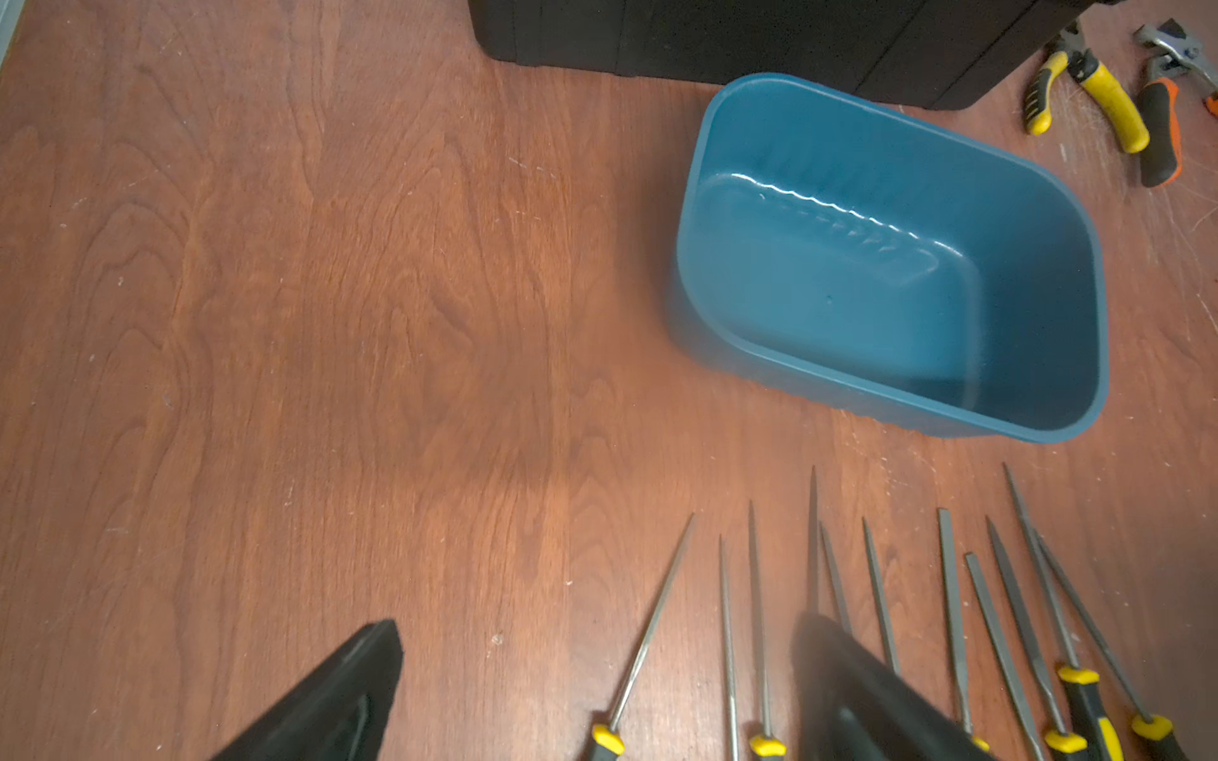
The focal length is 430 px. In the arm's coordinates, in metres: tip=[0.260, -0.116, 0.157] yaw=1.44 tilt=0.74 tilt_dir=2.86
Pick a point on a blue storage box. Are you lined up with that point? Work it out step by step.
Blue storage box: pixel (890, 273)
Where the gripper would land if it went straight down: (566, 556)
Gap right in the image ~ 0.224 m
Gap up in the image ~ 0.173 m
Image right, in the arm's axes = (cos(yaw), sin(yaw)) = (cos(1.44), sin(1.44)) = (0.130, 0.991)
Image up, in the arm's axes = (-sin(yaw), cos(yaw)) = (-0.991, 0.130)
Move = gap right * image right + gap up * image up = 0.224 * (0.130, 0.991) + 0.173 * (-0.991, 0.130) = (-0.142, 0.244) m
Goal = tip + move = (0.260, -0.116) + (-0.142, 0.244) = (0.118, 0.128) m
Length of the move = sqrt((-0.142)**2 + 0.244**2) = 0.282 m
Lined up (within 0.02 m)? 0.282 >= 0.02, so no
